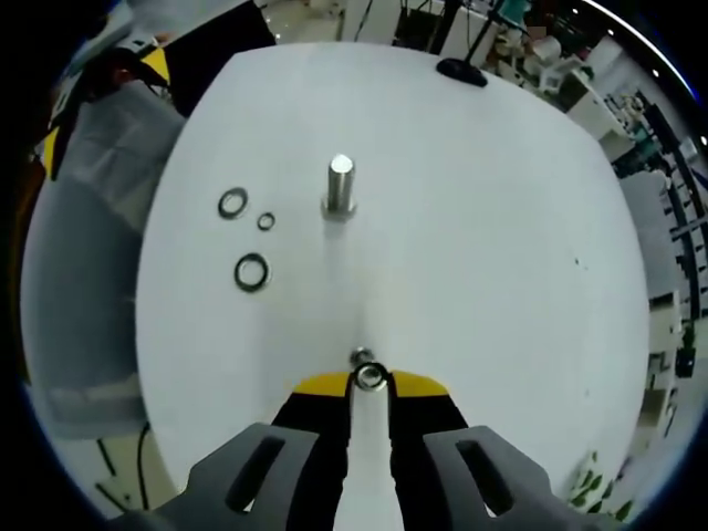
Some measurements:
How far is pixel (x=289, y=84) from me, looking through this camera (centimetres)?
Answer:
approximately 25.3 centimetres
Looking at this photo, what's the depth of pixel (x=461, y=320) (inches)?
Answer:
approximately 8.0 inches
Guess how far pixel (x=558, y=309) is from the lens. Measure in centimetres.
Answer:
approximately 22.4 centimetres
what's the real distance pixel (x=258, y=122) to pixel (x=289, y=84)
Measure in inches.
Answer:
approximately 3.7 inches
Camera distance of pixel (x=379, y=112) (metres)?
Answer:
approximately 0.254 metres
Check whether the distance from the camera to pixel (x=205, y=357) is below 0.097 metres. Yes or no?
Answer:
no
